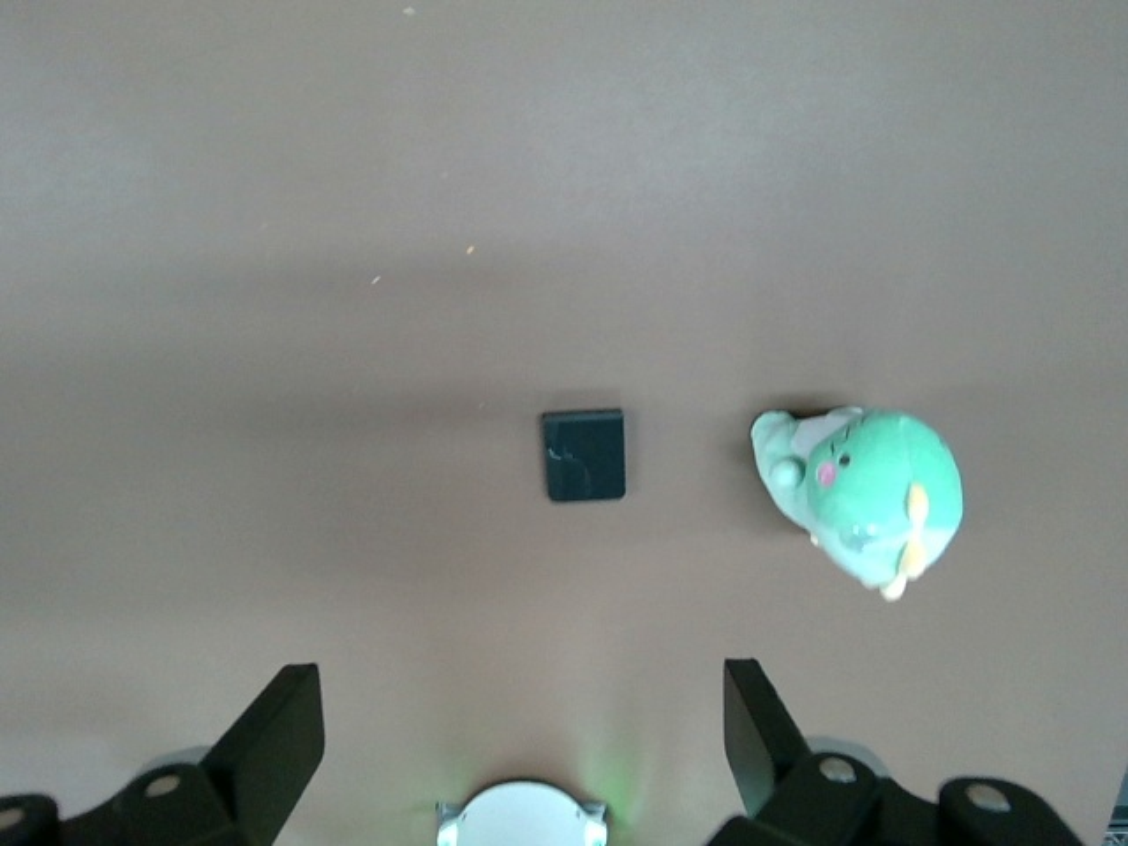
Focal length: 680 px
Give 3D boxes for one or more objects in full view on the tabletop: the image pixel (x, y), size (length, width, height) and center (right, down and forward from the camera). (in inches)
green plush toy: [878, 490]; [4.4, 3.6, 7.1]; [8.5, 1.2, 20.7] in

